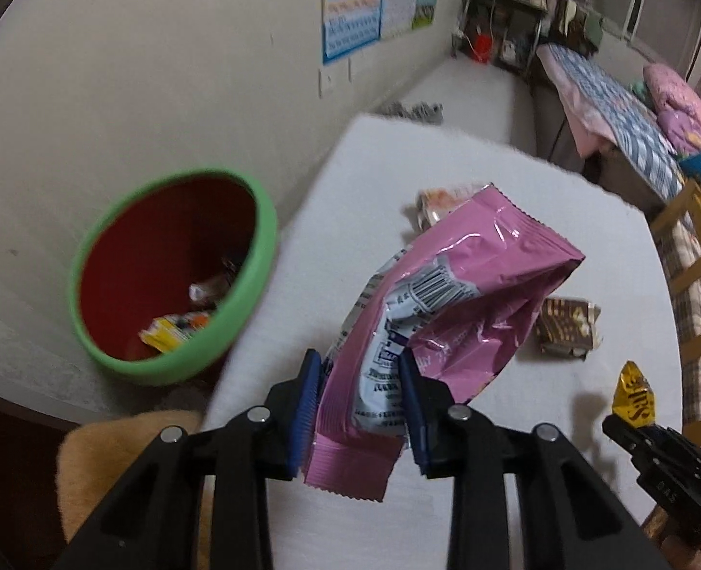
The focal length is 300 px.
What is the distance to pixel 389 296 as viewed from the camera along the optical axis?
0.345 ft

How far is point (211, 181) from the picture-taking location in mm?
301

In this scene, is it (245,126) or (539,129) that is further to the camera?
(539,129)

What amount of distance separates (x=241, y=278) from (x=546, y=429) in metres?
0.210

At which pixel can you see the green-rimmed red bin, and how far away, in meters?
[168,274], 0.373 meters

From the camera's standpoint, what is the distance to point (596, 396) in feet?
0.651

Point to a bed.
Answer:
(619, 119)

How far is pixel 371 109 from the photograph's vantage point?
106.1 centimetres

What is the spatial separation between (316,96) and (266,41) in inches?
11.07

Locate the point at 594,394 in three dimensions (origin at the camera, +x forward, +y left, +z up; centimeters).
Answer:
(20.0, -23.4, -10.7)

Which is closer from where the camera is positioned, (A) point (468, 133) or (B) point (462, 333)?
(B) point (462, 333)

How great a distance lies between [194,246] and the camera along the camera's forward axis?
0.376 metres

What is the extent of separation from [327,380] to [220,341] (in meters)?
0.135

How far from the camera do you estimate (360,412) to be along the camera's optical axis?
0.314ft

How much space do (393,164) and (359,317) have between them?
0.917 ft

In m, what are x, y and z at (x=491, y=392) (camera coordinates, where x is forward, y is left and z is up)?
(0.209, -0.112, -0.087)

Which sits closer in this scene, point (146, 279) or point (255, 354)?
point (255, 354)

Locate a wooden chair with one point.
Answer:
(696,269)

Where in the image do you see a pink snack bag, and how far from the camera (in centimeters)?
(440, 308), 10.3 centimeters

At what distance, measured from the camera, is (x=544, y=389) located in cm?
20.7

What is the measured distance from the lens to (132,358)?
28.8cm
